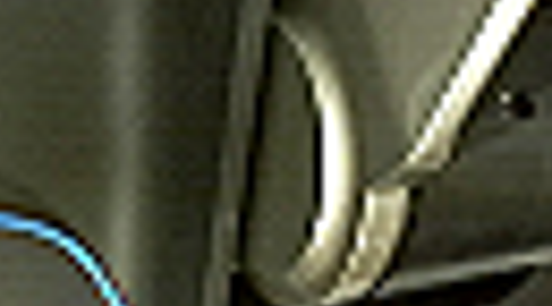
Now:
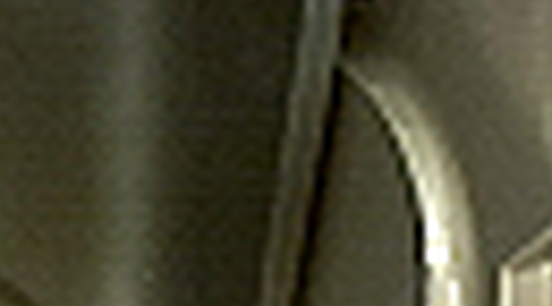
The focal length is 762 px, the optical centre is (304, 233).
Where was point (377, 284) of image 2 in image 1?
[296, 172]
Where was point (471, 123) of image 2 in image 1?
[353, 57]
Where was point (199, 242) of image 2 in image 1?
[176, 149]
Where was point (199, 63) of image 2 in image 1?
[177, 20]
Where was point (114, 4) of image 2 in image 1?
out of view
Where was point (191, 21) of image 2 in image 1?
out of view
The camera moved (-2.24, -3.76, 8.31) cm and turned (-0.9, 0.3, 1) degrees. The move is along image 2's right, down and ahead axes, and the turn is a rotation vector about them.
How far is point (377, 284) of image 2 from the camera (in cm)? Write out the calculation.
Same point in image 1: (296, 172)
Lens distortion: small
With the camera's turn undone = (296, 172) rotated by (0.9, -0.3, -1) degrees = (291, 160)
Shift in y = 160 - 284 = -124 px
Pixels from centre = 160 - 233 = -73 px
Depth = (focal length · move down - pixels from centre · move ahead) / shift = (762 · (-3.76) - (-73) · 8.31) / (-124) = (-2865.12 - (-606.63)) / (-124) = -2258.49 / (-124) = 18.2 cm
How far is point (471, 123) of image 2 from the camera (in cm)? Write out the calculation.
Same point in image 1: (353, 57)
Lens distortion: small
With the camera's turn undone = (353, 57) rotated by (0.9, -0.3, -1) degrees = (346, 44)
Shift in x = 346 - 471 = -125 px
Pixels from centre = 346 - 304 = 42 px
Depth = (focal length · move right - pixels from centre · move ahead) / shift = (762 · (-2.24) - 42 · 8.31) / (-125) = (-1706.88 - 349.02) / (-125) = -2055.9 / (-125) = 16.4 cm
